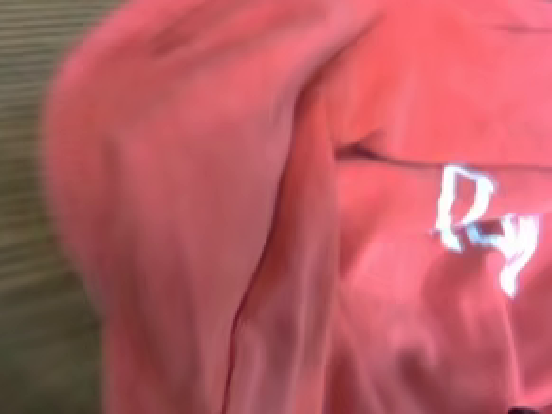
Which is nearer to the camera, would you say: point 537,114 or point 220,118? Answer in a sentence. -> That's point 220,118.
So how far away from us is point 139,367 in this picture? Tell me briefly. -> Looks like 16.7 cm.
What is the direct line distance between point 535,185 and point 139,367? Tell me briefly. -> About 18.5 cm, straight-line.
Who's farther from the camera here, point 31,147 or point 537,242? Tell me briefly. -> Point 537,242, I'd say.
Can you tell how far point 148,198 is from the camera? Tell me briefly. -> About 16.8 cm from the camera.
